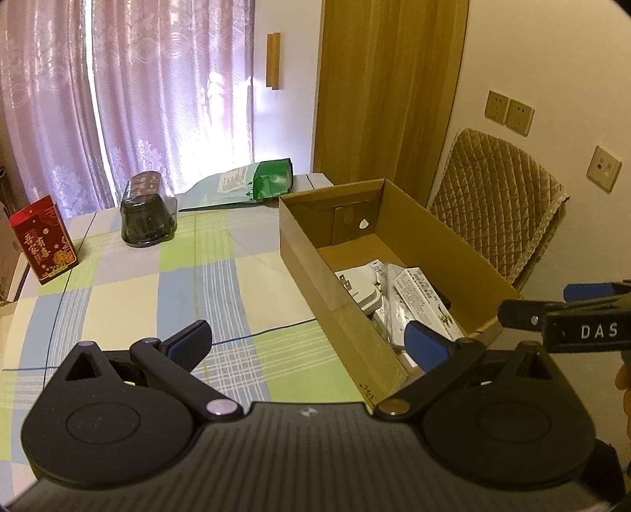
| the spot at (200, 243) vs the spot at (308, 130) farther | the spot at (308, 130) |
| distance from camera to the spot at (320, 258) | 35 centimeters |
| the spot at (374, 136) range from camera | 80 centimeters |
| distance camera to the spot at (471, 284) | 39 centimeters |
